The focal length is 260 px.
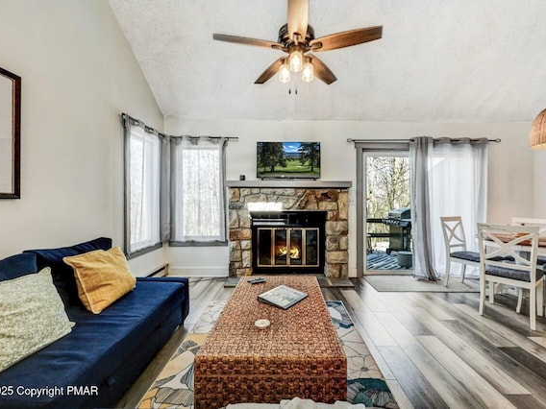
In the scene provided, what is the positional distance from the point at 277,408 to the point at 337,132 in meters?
3.93

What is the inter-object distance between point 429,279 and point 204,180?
3807mm

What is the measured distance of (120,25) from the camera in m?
3.08

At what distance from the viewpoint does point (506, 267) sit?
8.53 feet

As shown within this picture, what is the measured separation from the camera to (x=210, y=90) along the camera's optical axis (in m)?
3.84

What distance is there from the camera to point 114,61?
300cm

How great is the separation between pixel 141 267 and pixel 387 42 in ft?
13.9

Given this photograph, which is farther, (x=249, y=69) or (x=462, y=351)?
(x=249, y=69)

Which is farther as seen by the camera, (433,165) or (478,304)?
(433,165)

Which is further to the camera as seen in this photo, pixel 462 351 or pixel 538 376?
pixel 462 351

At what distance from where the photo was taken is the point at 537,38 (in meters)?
3.04

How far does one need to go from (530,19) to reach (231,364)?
15.0ft

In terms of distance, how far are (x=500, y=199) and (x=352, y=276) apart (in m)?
2.74

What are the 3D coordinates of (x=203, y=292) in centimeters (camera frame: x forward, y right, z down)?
(356, -92, 117)

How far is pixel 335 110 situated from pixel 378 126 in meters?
0.78

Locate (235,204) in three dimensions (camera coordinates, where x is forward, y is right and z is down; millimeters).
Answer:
(4049, -569, -8)

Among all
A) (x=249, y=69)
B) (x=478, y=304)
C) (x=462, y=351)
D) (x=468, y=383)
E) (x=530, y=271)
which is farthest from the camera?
(x=249, y=69)

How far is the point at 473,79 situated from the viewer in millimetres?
3527

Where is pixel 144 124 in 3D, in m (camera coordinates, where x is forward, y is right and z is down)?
(3.57, -1.69, -1.06)

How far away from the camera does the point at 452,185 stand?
4.02 meters

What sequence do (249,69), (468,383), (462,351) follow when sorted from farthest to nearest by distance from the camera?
1. (249,69)
2. (462,351)
3. (468,383)

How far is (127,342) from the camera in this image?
5.36 feet

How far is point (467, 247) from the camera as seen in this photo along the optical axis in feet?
13.3
